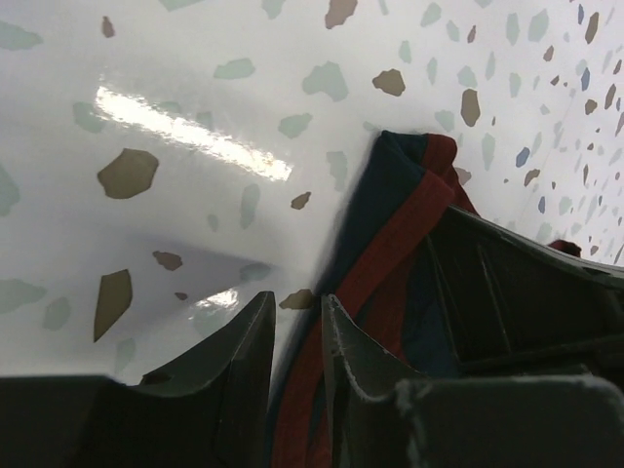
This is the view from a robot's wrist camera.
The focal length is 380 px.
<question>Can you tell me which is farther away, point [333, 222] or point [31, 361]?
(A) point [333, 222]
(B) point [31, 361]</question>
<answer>(A) point [333, 222]</answer>
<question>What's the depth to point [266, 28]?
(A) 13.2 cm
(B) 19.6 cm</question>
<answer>(A) 13.2 cm</answer>
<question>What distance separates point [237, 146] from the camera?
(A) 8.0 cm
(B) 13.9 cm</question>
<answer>(B) 13.9 cm</answer>
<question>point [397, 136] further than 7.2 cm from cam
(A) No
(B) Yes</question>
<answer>(B) Yes</answer>
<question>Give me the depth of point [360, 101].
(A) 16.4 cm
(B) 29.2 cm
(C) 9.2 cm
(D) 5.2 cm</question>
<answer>(A) 16.4 cm</answer>
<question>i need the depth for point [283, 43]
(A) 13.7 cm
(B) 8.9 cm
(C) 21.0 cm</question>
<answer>(A) 13.7 cm</answer>
